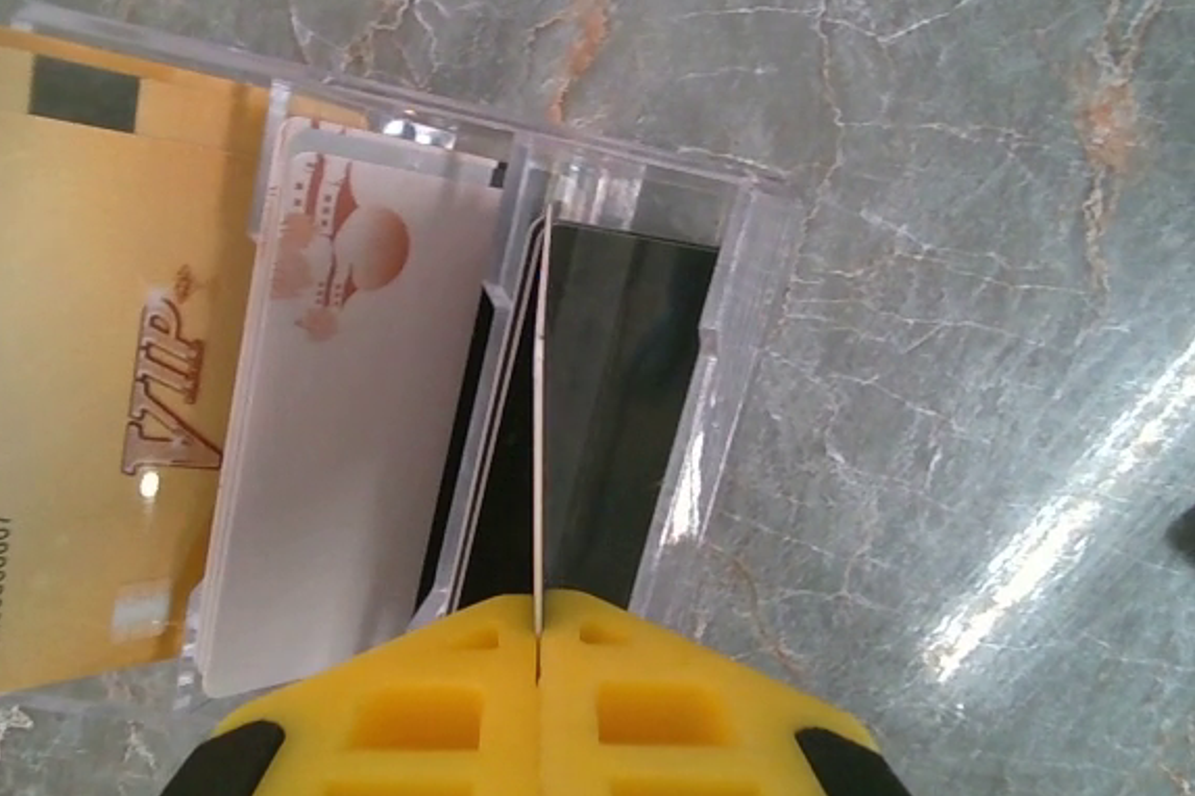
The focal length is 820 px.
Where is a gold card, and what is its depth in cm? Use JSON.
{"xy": [67, 371], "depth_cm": 11.4}
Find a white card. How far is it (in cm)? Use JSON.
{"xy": [338, 455], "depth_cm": 12.5}
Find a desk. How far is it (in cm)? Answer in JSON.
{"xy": [954, 80], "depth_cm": 15.4}
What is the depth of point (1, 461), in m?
0.113
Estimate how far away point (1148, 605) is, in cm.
16.7
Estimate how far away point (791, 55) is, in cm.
15.6
